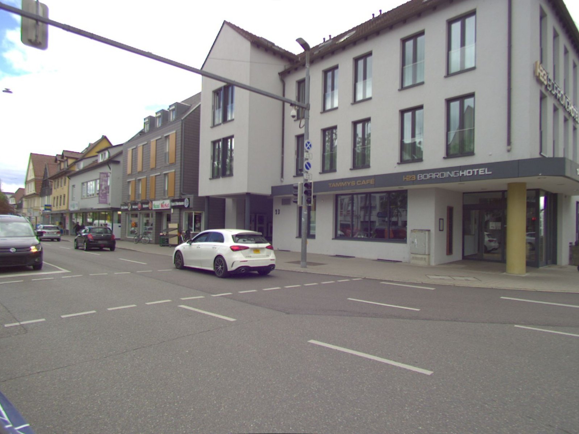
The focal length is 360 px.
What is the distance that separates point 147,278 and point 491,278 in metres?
11.1

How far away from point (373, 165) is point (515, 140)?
19.0 feet

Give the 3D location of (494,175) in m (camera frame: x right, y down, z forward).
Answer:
(6.88, -1.34, 12.35)

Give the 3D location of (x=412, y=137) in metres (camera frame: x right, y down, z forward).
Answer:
(5.36, -3.37, 15.94)

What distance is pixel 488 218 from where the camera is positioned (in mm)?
18877

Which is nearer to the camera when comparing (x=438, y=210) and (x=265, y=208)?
(x=438, y=210)

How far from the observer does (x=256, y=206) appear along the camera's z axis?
27.2 metres

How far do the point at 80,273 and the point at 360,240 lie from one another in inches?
475

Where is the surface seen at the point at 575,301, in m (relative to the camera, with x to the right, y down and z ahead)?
(6.86, 1.96, 8.91)

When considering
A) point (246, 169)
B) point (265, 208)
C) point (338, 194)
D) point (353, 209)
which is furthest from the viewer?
point (265, 208)

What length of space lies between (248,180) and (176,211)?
834 cm

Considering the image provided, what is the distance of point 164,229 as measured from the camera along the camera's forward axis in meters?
28.5

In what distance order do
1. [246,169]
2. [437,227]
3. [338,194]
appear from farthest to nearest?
[246,169] > [338,194] > [437,227]

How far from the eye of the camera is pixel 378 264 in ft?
52.2

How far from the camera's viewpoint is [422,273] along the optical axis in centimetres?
1319

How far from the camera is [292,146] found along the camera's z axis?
69.3 ft

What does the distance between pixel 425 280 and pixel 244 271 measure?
19.1 ft

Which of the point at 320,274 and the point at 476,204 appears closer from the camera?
the point at 320,274

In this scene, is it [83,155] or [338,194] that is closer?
[338,194]

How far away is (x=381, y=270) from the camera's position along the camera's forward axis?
544 inches

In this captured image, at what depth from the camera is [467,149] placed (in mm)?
14508

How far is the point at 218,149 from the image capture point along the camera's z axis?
22.4 meters

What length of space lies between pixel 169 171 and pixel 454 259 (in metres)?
20.0
